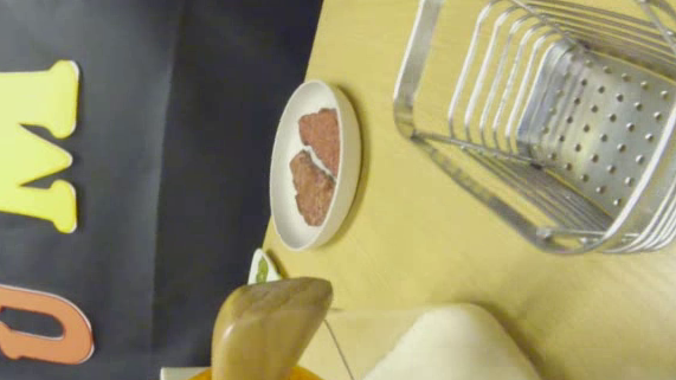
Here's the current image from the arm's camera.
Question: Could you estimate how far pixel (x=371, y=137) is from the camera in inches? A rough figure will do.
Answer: Approximately 14 inches.

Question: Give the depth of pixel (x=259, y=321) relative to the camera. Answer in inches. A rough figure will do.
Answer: Somewhere near 3 inches.

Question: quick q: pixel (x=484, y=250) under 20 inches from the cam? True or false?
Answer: True.

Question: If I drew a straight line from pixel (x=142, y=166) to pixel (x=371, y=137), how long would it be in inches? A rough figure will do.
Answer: It's about 17 inches.

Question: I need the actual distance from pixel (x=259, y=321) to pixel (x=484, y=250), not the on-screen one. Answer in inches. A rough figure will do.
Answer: Around 7 inches, point to point.

